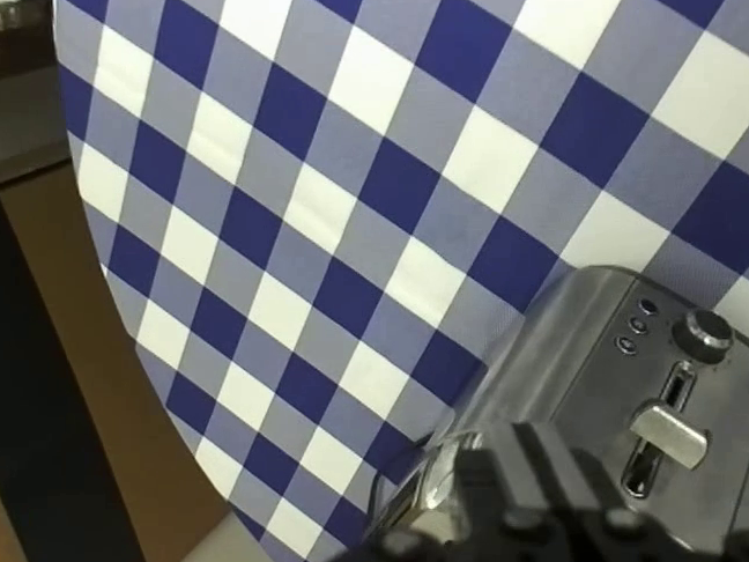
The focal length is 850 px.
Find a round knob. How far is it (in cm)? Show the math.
Position in the image: (703, 331)
Opposite edges: (680, 319), (727, 351)
Apparent size = sqrt((727 - 680)^2 + (351 - 319)^2) = 57 px
Real size ≈ 2.6 cm
Distance from the camera = focal length * real size / apparent size = 850 * 2.6 / 57 = 38.8 cm
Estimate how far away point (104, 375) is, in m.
1.080
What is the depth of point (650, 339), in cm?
41.3
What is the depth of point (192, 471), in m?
1.230
